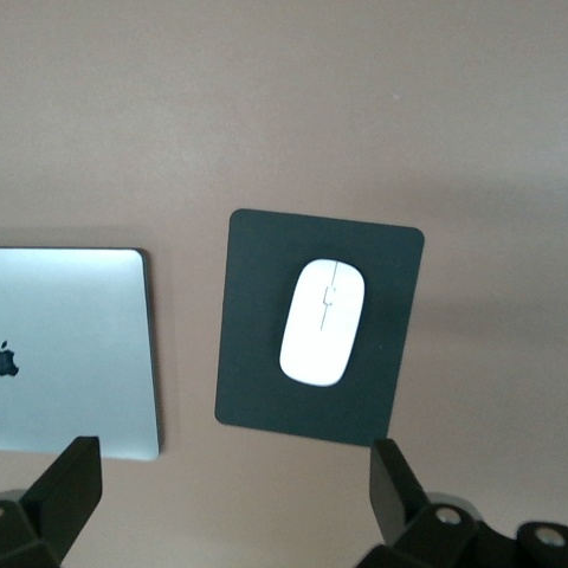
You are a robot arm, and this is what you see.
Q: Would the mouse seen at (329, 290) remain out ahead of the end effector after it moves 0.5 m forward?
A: No.
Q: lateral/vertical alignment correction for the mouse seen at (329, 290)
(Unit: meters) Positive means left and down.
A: [-0.064, -0.042]
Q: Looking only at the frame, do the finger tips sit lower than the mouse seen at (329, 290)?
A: Yes.
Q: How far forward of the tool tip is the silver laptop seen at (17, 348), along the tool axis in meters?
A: 0.276
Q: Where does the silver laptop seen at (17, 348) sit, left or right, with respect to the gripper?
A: left
